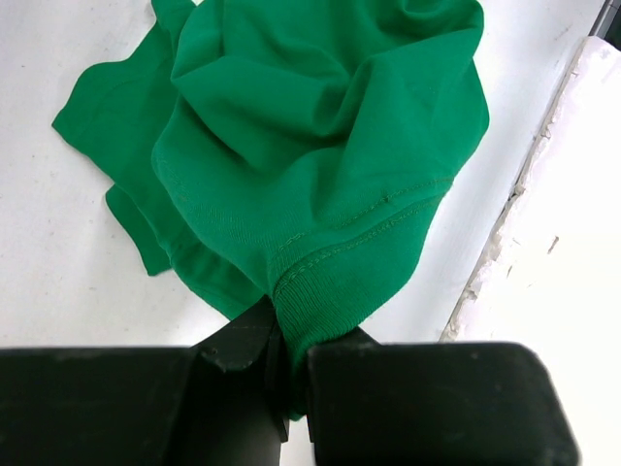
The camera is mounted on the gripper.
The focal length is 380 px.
How far is the point at (36, 344) from me, looking through this camera?
1: 43.9 cm
2: 66.8 cm
3: 28.8 cm
-> 3: 28.8 cm
depth from camera for the point at (524, 67)
1: 69.5 cm
2: 151.5 cm
3: 330.2 cm
4: 31.9 cm
-> 4: 31.9 cm
please estimate depth for the point at (73, 285)
1: 28.8 cm
2: 5.1 cm
3: 16.2 cm
4: 9.1 cm
-> 1: 28.8 cm
